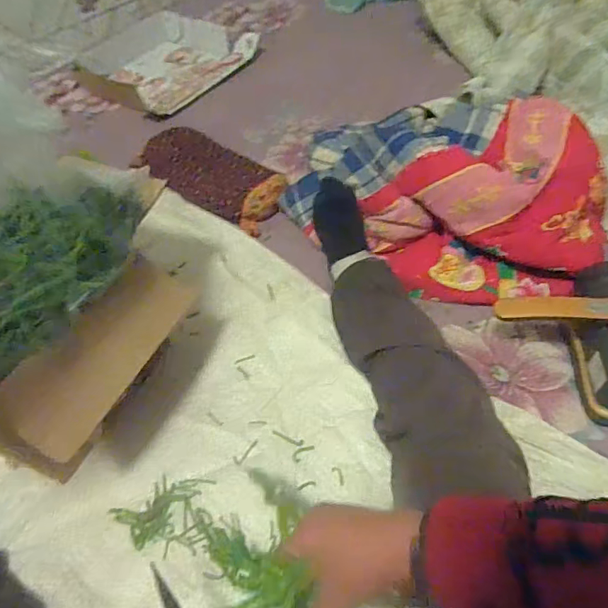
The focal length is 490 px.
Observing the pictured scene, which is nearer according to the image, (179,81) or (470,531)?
(470,531)

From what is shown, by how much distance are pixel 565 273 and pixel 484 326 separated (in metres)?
0.13

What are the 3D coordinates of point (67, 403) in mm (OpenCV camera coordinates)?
(-229, 97, 470)

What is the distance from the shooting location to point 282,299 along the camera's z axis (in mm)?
722

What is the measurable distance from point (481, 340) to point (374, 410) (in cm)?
18.9

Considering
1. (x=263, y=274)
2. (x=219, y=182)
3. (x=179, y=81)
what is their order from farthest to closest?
(x=179, y=81)
(x=219, y=182)
(x=263, y=274)

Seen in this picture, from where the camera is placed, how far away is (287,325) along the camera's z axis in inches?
27.27

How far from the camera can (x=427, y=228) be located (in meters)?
0.72

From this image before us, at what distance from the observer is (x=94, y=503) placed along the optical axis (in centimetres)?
55.6

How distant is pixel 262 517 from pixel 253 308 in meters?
0.29

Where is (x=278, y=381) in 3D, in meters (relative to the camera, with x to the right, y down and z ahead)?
(-0.034, 0.103, 0.641)

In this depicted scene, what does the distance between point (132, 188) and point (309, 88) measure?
29.93 inches

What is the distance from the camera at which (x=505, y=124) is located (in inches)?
28.34

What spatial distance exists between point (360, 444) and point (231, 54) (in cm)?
112.5

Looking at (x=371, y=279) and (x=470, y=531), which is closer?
(x=470, y=531)

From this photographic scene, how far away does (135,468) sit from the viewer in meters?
0.58

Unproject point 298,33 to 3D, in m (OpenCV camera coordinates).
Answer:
(-0.016, -0.760, 1.371)

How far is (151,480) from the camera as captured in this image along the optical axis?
22.49 inches

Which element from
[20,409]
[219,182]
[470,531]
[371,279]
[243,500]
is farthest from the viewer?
[219,182]

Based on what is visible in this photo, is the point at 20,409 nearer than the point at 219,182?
Yes

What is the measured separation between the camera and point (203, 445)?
0.59 m

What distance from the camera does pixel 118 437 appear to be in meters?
0.60

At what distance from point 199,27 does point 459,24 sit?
0.68 m
